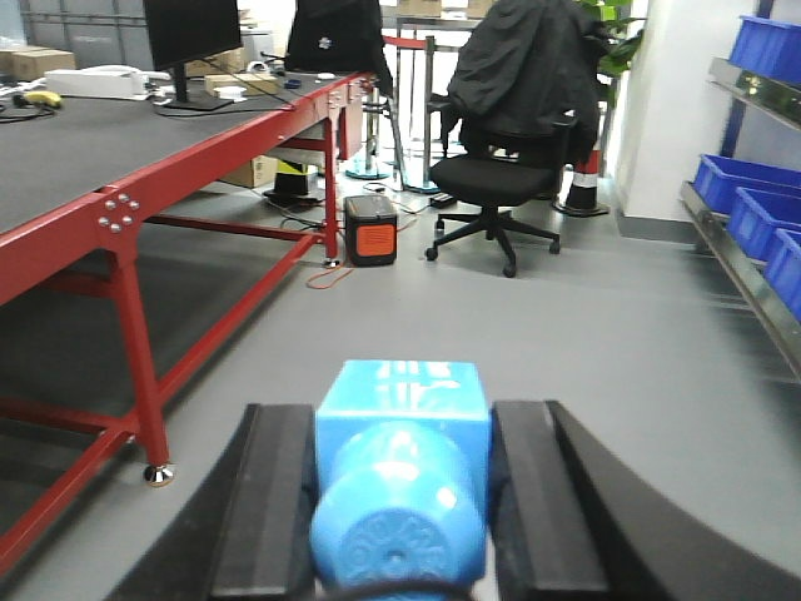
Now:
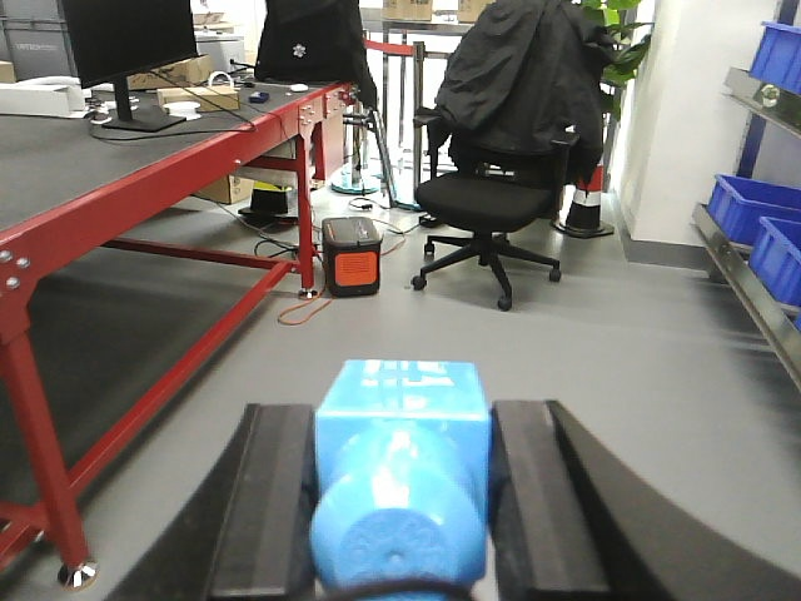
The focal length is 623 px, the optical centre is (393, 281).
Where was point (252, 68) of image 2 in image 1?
[281, 59]
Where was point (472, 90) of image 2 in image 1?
[481, 79]
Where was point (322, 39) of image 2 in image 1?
[346, 32]
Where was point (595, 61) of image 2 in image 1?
[592, 52]
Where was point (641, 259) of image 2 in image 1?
[634, 234]
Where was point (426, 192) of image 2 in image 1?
[439, 170]
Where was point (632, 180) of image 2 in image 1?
[626, 163]
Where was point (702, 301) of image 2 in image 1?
[689, 269]
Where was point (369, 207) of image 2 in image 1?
[382, 190]
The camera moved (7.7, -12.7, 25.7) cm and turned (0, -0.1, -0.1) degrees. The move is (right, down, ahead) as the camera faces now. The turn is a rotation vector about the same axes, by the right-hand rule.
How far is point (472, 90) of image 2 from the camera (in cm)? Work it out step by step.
Match in image 1: (481, 79)
Lens distortion: small
With the camera's turn undone = (481, 79) rotated by (0, 0.1, 0.1) degrees = (482, 79)
Disparity in y = 79 - 90 = -11 px
Pixels from centre = 79 - 281 = -202 px
Depth = (focal length * move down - pixels from centre * move ahead) / disparity = (623 * (-12.7) - (-202) * 25.7) / (-11) = (-7912.1 - (-5191.4)) / (-11) = -2720.7 / (-11) = 247.3 cm
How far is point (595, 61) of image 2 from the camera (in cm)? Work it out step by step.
Match in image 1: (592, 52)
Lens distortion: small
With the camera's turn undone = (592, 52) rotated by (0, 0.1, 0.1) degrees = (594, 52)
Disparity in y = 52 - 61 = -9 px, too small to triangulate
Depth ~ 235.1 cm
